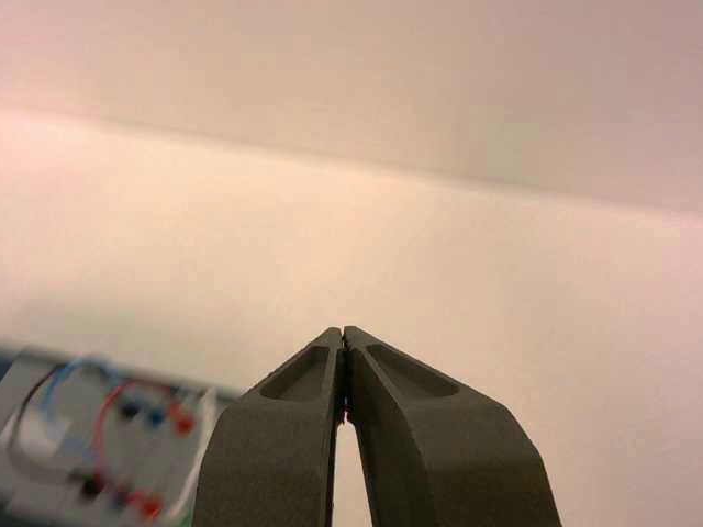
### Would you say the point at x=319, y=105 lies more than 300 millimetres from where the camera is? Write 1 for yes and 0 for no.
1

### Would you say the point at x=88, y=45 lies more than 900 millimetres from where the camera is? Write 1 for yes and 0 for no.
0

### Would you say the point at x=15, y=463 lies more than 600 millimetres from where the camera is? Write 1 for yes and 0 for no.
0

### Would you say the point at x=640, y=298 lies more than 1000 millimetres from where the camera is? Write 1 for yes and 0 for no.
0

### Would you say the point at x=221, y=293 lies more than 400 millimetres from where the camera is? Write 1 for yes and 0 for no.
1

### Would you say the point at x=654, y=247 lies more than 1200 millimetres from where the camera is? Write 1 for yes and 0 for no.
0

